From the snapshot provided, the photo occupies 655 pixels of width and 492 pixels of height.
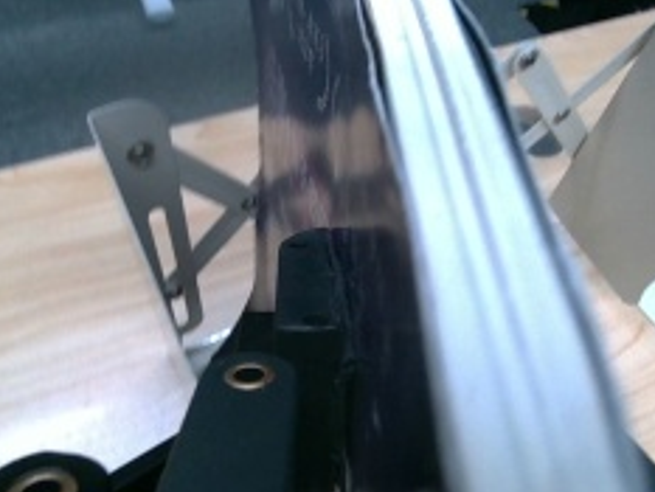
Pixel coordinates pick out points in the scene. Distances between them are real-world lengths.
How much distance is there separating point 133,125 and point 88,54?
1.340m

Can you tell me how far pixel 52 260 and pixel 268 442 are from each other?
0.318 metres

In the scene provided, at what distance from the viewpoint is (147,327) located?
325mm

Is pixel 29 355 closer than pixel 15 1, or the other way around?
pixel 29 355

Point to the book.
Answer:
(459, 257)

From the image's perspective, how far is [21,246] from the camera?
0.346 metres

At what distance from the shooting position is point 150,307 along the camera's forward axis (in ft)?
1.090

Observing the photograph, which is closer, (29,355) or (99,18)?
(29,355)

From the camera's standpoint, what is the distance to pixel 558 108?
29.0 centimetres

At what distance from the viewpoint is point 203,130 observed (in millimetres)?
406

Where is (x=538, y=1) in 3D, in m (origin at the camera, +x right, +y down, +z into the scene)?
(0.535, -0.624, 1.581)

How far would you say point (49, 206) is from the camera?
0.364m

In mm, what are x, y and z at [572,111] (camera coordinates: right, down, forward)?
(115, -64, 295)

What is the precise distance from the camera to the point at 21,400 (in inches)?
11.72

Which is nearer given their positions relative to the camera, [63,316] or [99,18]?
[63,316]

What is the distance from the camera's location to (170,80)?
4.411 feet

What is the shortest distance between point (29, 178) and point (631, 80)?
1.112 feet

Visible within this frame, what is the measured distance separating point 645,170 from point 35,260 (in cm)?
32.4
